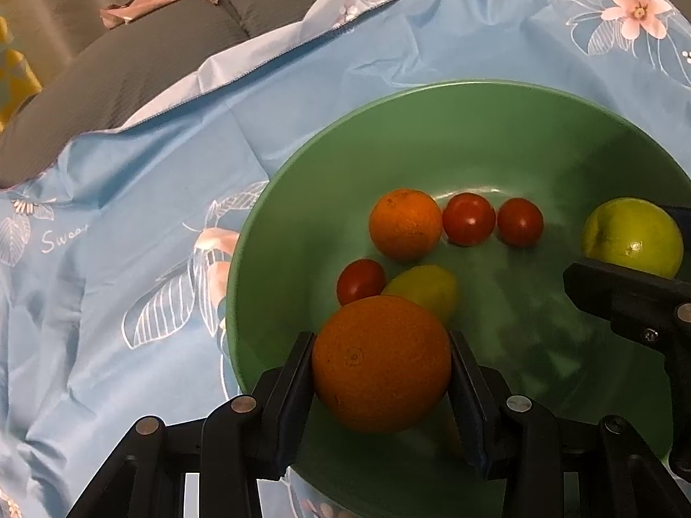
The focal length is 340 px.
- If the arm drove the camera straight at either of the large orange at (380, 356) or the yellow-green fruit at (429, 286) at the same speed, which would leave less time to stop before impact?
- The large orange
- Is a rightward sweep from the image centre the one that risks meeting the green bowl at (497, 139)?
- Yes
